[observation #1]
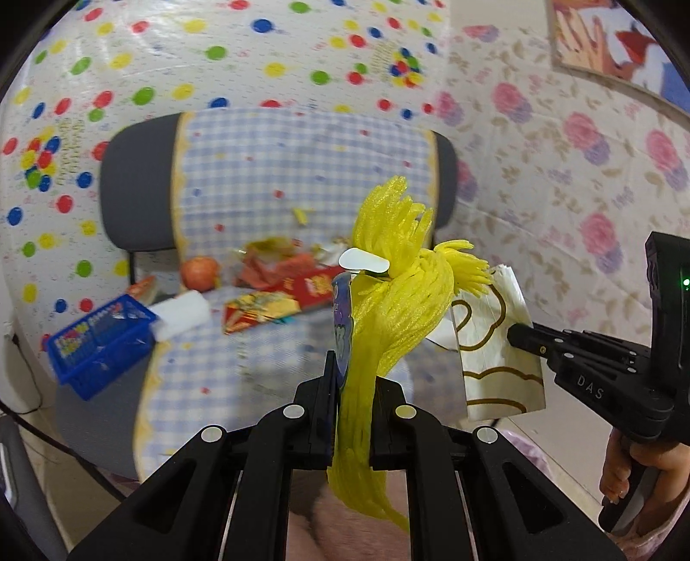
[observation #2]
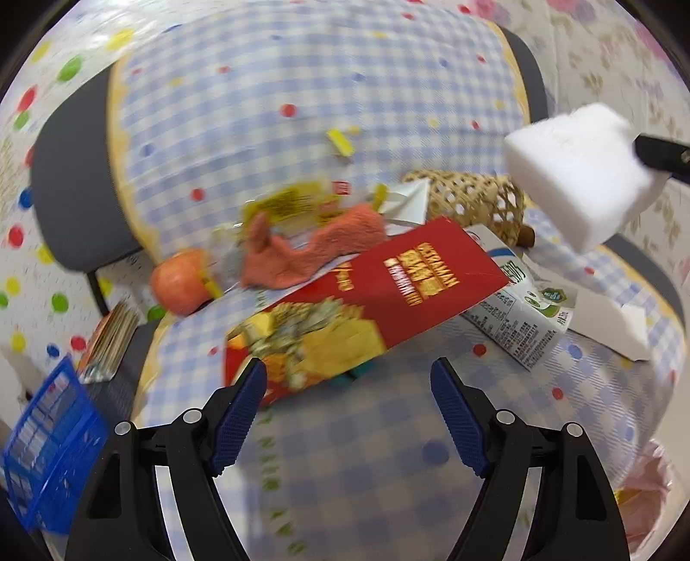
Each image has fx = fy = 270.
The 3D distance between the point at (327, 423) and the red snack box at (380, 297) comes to 8.3 cm.
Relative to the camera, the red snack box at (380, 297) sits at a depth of 16.3 cm.
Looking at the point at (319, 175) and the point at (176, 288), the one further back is the point at (319, 175).
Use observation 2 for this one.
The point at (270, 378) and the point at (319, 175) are 21.4 cm apart.
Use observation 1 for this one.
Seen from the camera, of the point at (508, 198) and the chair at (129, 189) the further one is the point at (508, 198).
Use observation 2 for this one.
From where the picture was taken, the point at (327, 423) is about 14.1 cm away.
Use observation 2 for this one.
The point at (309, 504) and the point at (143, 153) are 33.6 cm apart.
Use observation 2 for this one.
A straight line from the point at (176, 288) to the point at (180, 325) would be 4.3 cm long.
